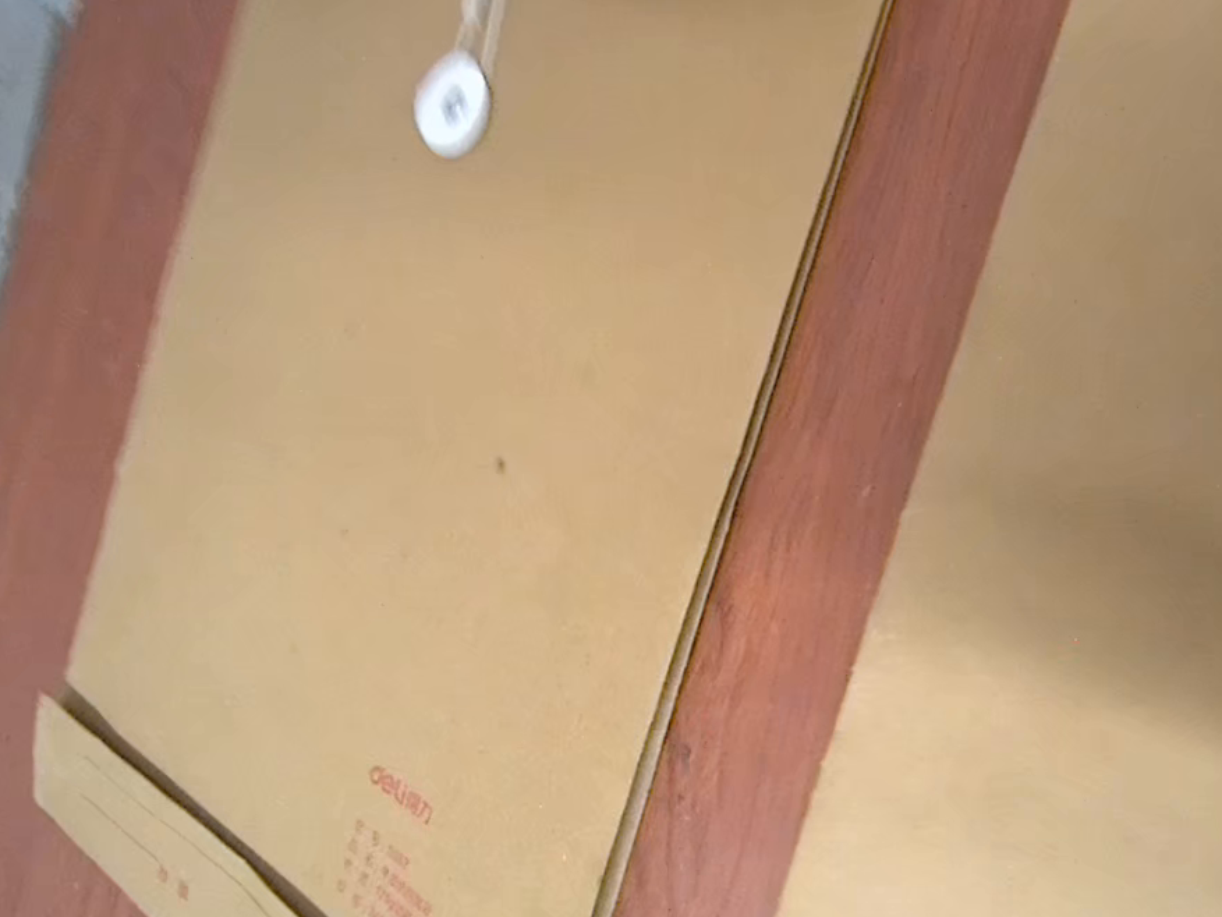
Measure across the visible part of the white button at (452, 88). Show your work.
Physical size ≈ 2.9 cm
Endpoints: (452, 50), (452, 158)
Size in the image = 158 - 50 = 108 px
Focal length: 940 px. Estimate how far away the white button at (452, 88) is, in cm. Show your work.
Depth = focal length × physical size / size in the image = 940 × 2.9 / 108 = 25.2 cm
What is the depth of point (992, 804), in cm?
17.0
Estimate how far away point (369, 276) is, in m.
0.268
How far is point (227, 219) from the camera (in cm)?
30.6
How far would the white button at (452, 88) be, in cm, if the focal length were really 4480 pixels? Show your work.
Depth = focal length × physical size / size in the image = 4480 × 2.9 / 108 = 120.3 cm
